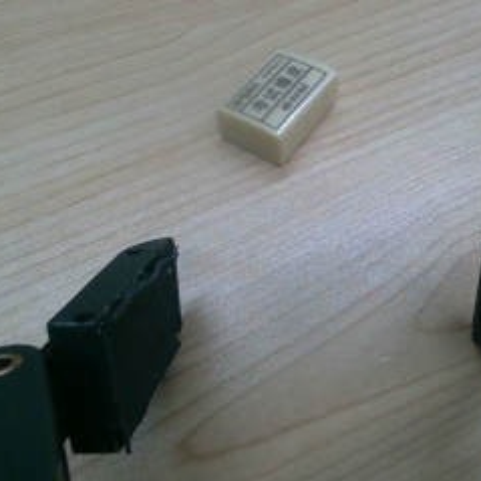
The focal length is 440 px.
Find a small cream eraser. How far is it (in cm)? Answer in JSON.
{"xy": [268, 115], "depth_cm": 12.1}
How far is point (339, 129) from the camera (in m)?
0.14
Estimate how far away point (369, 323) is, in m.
0.11
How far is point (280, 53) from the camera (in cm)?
13.4
